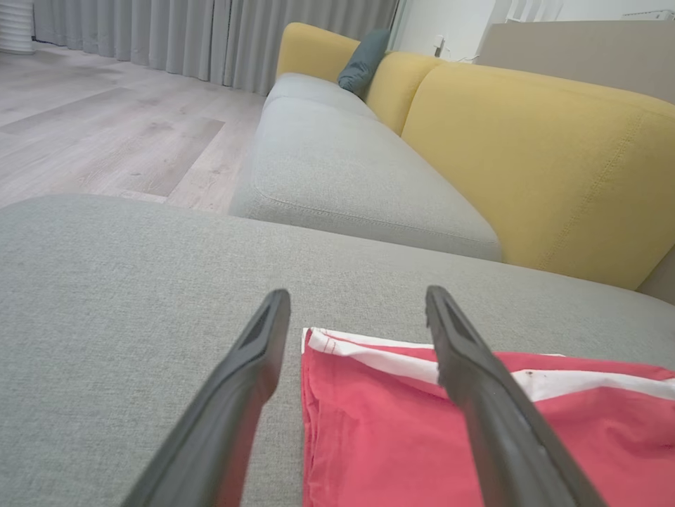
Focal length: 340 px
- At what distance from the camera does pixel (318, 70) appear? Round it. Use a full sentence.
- From where the picture was taken, pixel (318, 70) is about 261 centimetres away.
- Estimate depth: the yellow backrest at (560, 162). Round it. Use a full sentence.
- As far as I can tell, the yellow backrest at (560, 162) is 67 centimetres from the camera.
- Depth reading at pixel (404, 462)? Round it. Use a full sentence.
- The distance between the camera and pixel (404, 462) comes out to 18 centimetres.
